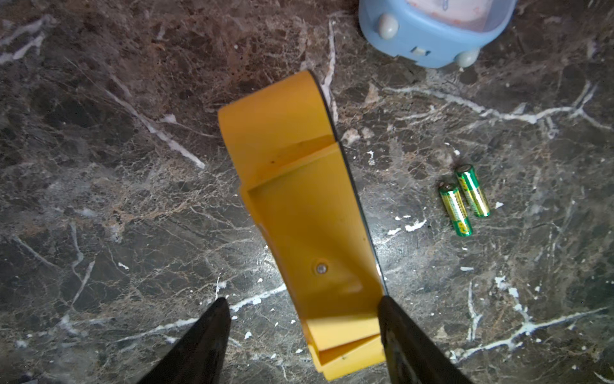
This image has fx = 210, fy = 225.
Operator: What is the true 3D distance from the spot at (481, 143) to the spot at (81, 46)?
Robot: About 32.8 cm.
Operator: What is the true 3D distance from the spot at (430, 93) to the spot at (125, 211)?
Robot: About 27.1 cm.
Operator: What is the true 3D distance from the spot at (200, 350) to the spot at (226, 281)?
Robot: About 13.6 cm.
